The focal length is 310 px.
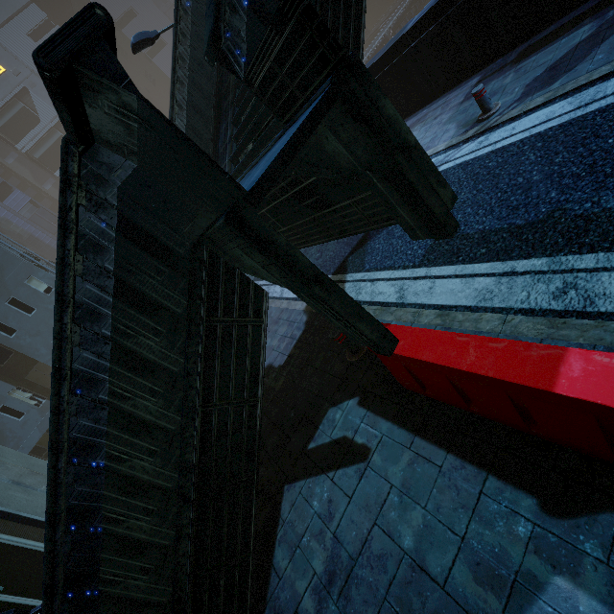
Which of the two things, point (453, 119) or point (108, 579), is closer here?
point (108, 579)

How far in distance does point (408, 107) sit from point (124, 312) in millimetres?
11450

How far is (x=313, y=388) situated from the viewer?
5445mm

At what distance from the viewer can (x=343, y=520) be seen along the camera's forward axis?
139 inches

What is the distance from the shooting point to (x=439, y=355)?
9.14ft

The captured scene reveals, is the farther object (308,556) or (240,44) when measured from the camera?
(308,556)

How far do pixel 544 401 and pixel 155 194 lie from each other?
130 inches

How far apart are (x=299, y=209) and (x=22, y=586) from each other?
1131cm

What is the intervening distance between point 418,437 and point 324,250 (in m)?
6.42

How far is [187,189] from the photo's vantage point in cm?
225

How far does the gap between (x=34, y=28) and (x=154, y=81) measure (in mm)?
18924

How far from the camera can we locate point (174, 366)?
2580 millimetres

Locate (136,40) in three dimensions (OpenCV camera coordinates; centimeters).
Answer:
(-562, -879, 1014)

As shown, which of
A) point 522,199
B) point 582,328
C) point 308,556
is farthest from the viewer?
point 522,199

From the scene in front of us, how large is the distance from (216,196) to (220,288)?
83cm

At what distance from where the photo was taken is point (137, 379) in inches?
96.6

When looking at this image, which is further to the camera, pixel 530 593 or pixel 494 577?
pixel 494 577

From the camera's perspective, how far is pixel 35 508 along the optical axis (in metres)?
9.78

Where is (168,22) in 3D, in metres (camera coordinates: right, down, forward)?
(-26.97, -55.33, 59.72)

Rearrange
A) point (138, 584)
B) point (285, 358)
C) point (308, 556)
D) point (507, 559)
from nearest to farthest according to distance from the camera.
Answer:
1. point (507, 559)
2. point (138, 584)
3. point (308, 556)
4. point (285, 358)

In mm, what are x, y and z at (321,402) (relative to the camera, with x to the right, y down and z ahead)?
(244, 1569, 5047)

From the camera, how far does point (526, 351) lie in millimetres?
2254

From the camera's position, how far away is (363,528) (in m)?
3.32
